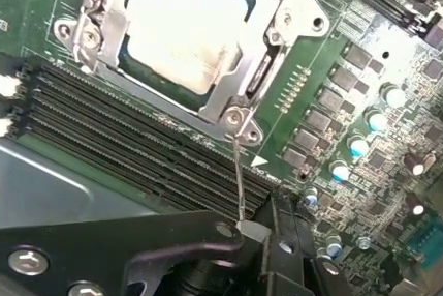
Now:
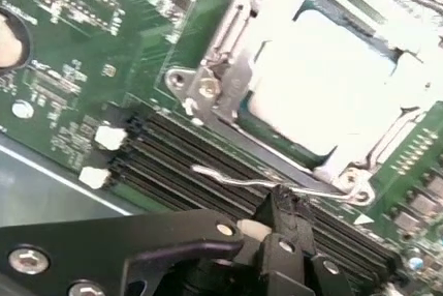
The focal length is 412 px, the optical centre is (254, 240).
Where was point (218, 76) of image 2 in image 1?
[97, 22]
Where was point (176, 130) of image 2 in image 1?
[70, 80]
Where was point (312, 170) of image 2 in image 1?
[197, 111]
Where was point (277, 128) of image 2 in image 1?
[159, 71]
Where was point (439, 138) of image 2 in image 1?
[312, 73]
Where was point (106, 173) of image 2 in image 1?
[8, 122]
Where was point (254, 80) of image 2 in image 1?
[127, 24]
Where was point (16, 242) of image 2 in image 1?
on the gripper
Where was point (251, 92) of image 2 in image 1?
[127, 36]
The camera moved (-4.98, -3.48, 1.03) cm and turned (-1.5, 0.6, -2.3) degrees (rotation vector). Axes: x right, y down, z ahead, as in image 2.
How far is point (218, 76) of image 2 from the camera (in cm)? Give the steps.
Same point in image 1: (97, 22)
Lens distortion: small
Without the rotation = (97, 22) rotated by (1.5, -0.6, 2.3) degrees = (99, 1)
Shift in x = 99 - 218 = -119 px
Pixels from centre = 99 - 254 = -155 px
Depth = (focal length * move right - pixels from centre * move ahead) / shift = (412 * (-4.98) - (-155) * 1.03) / (-119) = (-2051.76 - (-159.65)) / (-119) = -1892.11 / (-119) = 15.9 cm
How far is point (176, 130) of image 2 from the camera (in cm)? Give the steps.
Same point in image 1: (70, 80)
Lens distortion: small
Without the rotation = (70, 80) rotated by (1.5, -0.6, 2.3) degrees = (70, 59)
Shift in x = 70 - 176 = -106 px
Pixels from centre = 70 - 254 = -184 px
Depth = (focal length * move right - pixels from centre * move ahead) / shift = (412 * (-4.98) - (-184) * 1.03) / (-106) = (-2051.76 - (-189.52)) / (-106) = -1862.24 / (-106) = 17.6 cm
